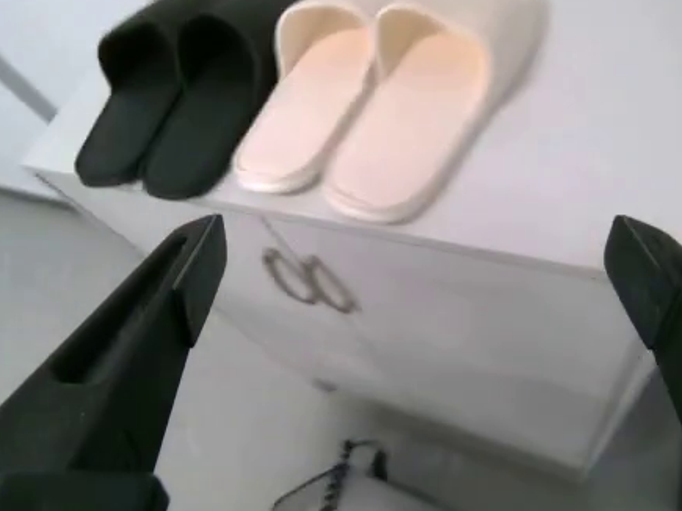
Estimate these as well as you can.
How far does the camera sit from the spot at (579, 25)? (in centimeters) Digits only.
40.1
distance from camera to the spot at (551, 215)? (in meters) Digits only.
0.330
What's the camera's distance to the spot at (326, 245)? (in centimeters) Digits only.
44.6
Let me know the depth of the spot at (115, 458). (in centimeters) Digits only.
7.5
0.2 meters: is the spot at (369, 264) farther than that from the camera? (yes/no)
yes
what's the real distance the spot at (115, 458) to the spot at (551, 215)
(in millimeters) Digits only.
312
